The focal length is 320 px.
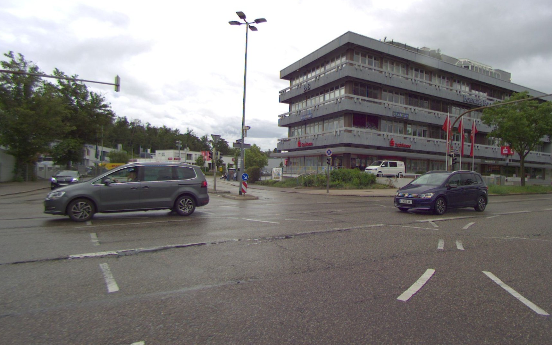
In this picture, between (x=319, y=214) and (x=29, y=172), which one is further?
(x=29, y=172)

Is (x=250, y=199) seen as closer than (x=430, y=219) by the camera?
No

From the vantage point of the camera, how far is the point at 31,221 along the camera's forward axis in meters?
9.10

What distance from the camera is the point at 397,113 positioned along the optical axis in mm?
41125

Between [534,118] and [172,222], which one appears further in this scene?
[534,118]

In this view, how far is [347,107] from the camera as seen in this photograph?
1467 inches

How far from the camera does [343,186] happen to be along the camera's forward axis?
29740 mm

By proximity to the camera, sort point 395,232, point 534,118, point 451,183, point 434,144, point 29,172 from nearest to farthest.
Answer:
point 395,232, point 451,183, point 534,118, point 29,172, point 434,144

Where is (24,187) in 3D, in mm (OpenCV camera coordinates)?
(-16669, 936, 21759)

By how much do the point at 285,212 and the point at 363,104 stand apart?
101 feet

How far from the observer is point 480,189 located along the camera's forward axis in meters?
12.7

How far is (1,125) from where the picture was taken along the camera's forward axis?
28.6 metres

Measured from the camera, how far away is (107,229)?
9.64 meters

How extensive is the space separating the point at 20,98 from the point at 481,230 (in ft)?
121

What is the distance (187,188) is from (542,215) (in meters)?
12.4

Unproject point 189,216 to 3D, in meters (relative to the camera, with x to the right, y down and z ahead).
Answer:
(-2.72, 1.35, 10.14)

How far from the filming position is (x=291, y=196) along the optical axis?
60.6 ft

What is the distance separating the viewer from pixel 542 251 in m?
5.74

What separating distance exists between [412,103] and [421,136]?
4.79 m

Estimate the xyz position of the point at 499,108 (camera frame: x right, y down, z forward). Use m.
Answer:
(21.98, -6.07, 29.94)

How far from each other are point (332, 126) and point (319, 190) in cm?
1796

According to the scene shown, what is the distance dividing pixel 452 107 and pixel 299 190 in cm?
3596

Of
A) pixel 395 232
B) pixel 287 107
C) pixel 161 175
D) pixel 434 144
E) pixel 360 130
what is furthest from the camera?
pixel 287 107
